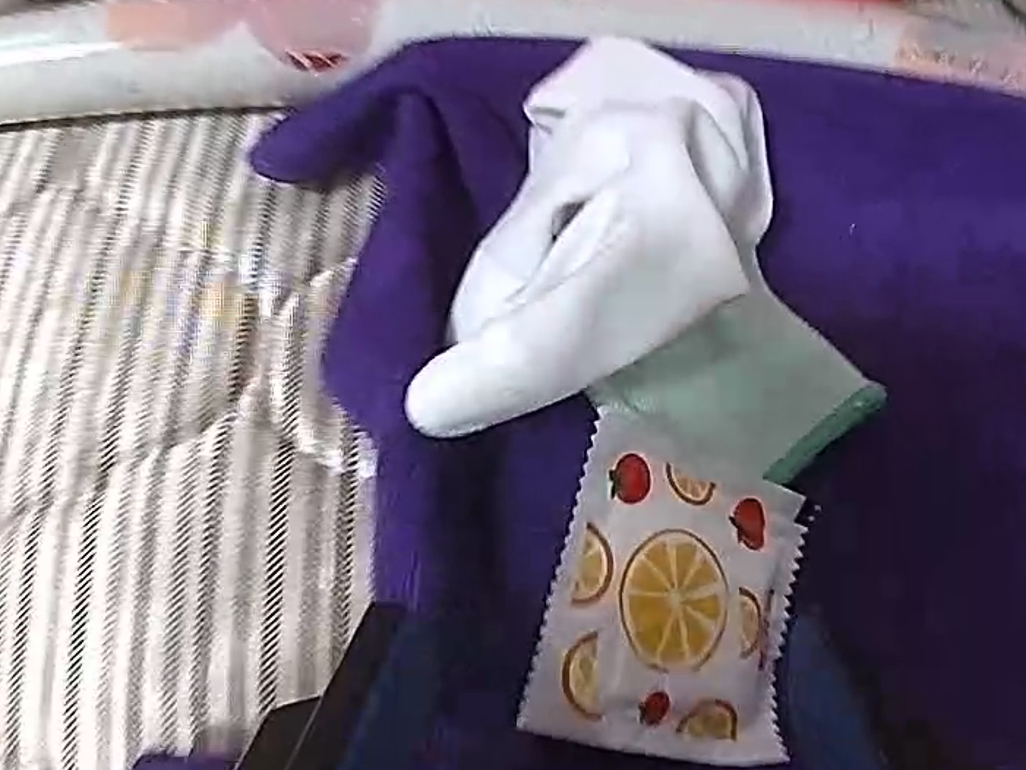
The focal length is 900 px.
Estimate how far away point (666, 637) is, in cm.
17.6
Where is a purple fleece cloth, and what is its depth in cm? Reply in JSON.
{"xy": [1025, 540], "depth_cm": 22.6}
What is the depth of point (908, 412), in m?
0.24
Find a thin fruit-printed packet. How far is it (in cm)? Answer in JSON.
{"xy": [675, 573], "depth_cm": 18.1}
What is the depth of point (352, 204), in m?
0.25
